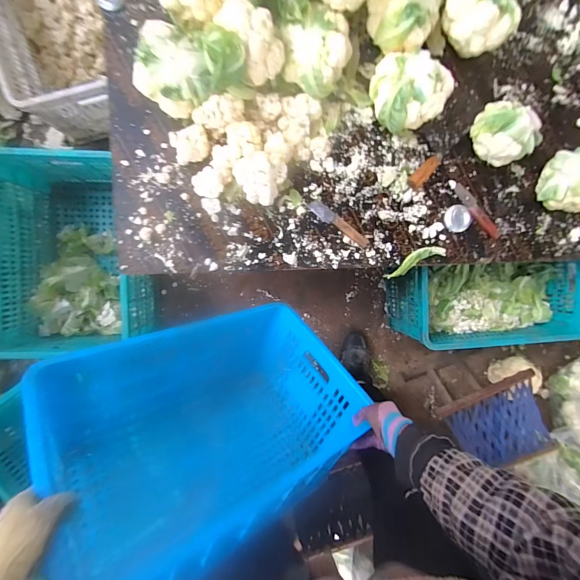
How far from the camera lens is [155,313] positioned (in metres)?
1.098

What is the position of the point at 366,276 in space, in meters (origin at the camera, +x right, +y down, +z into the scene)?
(0.282, -0.050, 1.186)

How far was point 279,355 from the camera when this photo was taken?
847 millimetres

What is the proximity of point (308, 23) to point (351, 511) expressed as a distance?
1219 millimetres

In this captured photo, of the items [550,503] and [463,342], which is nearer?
[550,503]

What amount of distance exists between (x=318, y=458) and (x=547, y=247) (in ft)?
2.727

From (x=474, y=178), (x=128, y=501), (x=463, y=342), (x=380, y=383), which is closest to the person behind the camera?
(x=128, y=501)

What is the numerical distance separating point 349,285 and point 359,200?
1.438 ft

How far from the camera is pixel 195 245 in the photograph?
0.760m

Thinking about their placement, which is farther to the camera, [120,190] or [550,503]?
[120,190]

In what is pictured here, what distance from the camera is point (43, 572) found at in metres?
0.562

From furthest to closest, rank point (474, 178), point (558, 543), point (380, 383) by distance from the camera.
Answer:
1. point (380, 383)
2. point (474, 178)
3. point (558, 543)

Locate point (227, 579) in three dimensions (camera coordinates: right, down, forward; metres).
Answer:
(-0.138, 0.635, 0.708)

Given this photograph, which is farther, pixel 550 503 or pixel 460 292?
pixel 460 292

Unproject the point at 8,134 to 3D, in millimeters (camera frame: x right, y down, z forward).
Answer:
(-915, -505, 1049)

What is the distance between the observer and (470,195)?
32.49 inches

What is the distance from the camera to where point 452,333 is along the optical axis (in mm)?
1051

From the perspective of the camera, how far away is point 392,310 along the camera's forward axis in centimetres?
115.8

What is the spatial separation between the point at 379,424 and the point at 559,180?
2.457ft

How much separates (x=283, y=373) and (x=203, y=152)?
570 millimetres

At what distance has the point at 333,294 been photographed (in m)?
1.185

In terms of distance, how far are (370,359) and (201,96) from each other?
0.992 metres

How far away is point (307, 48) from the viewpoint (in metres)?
0.664
